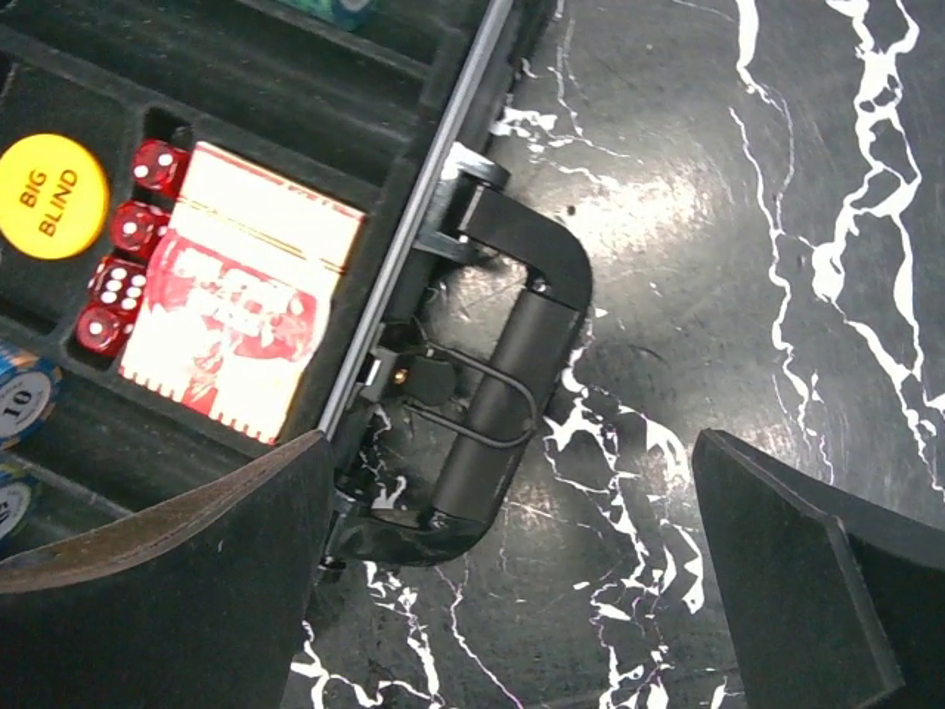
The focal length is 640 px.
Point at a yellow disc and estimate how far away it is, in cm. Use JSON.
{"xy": [50, 191], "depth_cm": 25.2}
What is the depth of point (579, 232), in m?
0.245
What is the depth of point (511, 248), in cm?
21.5
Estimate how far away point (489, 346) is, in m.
0.252
